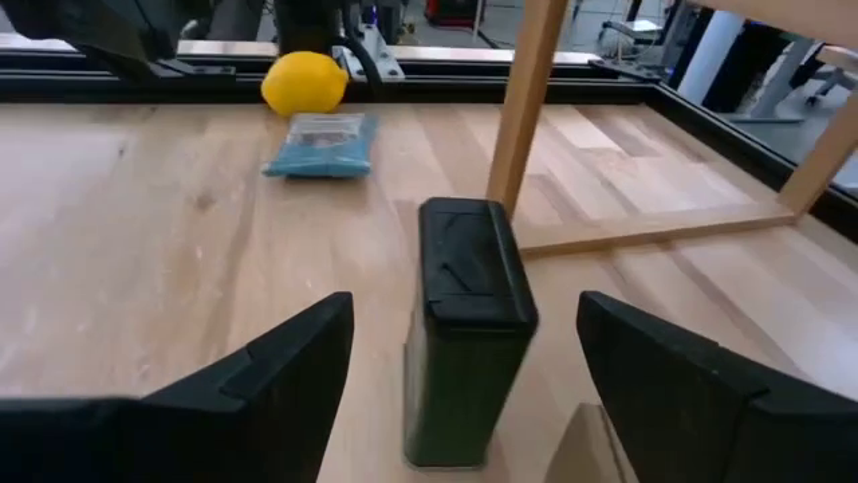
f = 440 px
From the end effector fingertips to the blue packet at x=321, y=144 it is 0.23 m.
